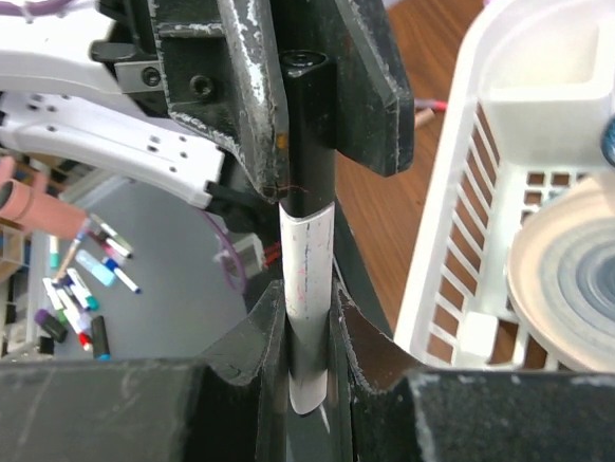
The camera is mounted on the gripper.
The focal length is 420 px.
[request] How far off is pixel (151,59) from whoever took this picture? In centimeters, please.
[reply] Pixel (151,59) sits about 12.8 cm away.
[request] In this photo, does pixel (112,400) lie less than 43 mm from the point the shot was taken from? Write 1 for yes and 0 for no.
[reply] 1
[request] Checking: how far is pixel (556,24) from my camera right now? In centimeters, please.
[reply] It's about 34.6 cm away.
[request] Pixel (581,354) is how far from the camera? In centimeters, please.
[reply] Depth: 27.1 cm.
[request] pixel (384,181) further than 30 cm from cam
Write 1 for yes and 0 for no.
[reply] 1
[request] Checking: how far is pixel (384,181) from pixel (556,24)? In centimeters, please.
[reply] ~23.3 cm
